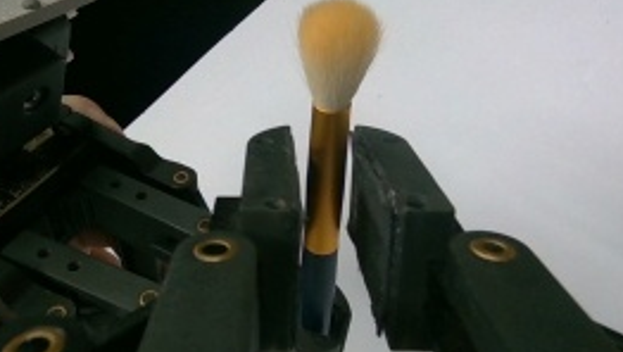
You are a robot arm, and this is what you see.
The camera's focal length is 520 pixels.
For this photo, is the point at column 576, row 243 or the point at column 269, row 215 closer to the camera?
=> point at column 269, row 215
From where this photo was taken, how far away is the point at column 103, row 239, in cm?
=> 17.0
checking depth order, the point at column 583, row 146 or the point at column 467, row 46 nearer the camera?
=> point at column 583, row 146
